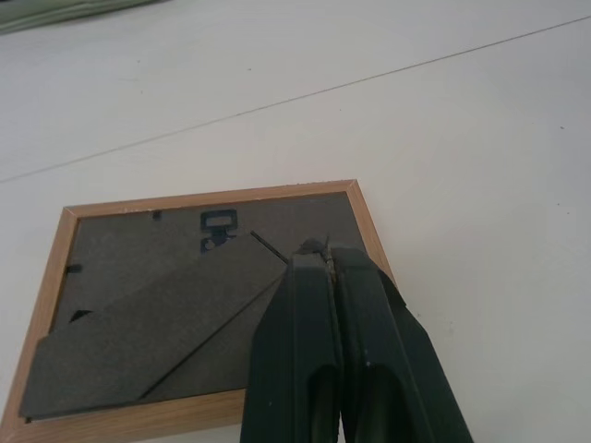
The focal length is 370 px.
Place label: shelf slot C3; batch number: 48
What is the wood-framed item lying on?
A pale, whitish surface
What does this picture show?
A wood-framed item with a dark grey backing lies on a pale surface, with dark gripper fingers reaching over it.
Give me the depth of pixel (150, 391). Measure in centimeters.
About 13.7cm.
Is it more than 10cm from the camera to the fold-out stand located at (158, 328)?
yes
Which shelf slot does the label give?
Slot C3
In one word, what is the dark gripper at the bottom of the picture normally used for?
Grasping
